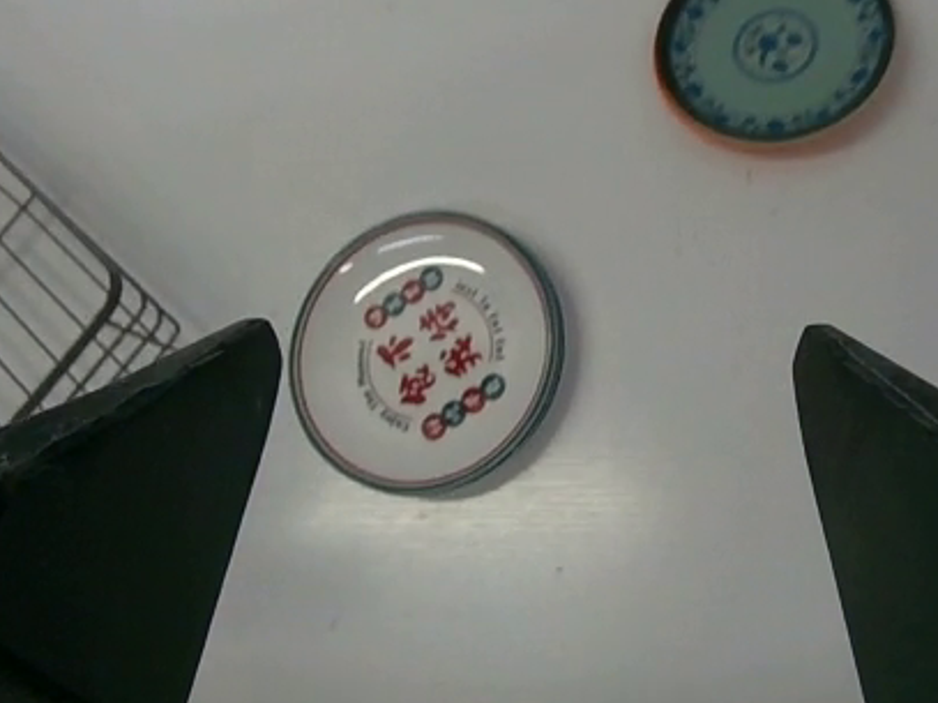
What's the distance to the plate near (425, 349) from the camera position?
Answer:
The plate near (425, 349) sits about 59.0 cm away.
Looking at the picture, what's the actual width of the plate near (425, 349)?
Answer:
I'd put it at 18.3 cm.
